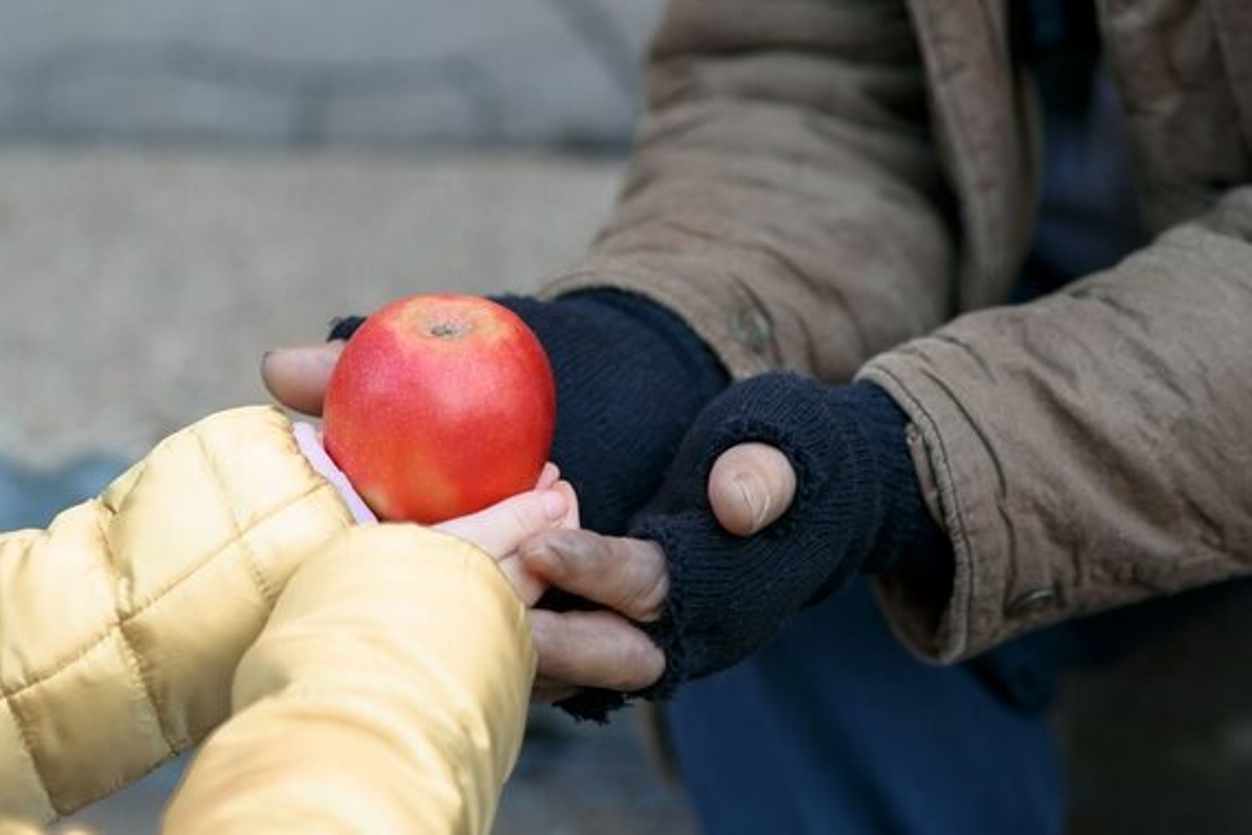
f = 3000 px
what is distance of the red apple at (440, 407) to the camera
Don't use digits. One hundred centimetres.
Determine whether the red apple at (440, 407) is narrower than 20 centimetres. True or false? True.
